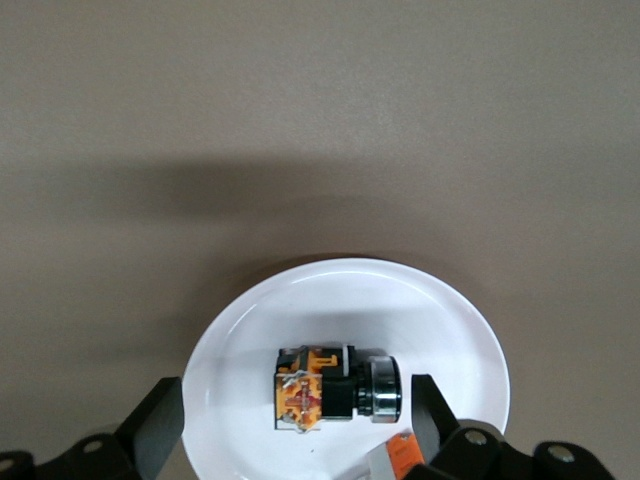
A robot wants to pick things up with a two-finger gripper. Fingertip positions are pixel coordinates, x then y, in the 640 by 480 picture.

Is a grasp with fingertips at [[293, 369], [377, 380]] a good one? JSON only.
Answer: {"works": false, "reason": "too_narrow"}

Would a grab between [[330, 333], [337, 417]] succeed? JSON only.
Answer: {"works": true}

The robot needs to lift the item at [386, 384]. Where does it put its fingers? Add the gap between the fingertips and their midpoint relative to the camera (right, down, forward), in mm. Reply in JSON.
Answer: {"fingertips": [[256, 358], [405, 400]], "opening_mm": 90, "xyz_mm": [6, 78, 217]}

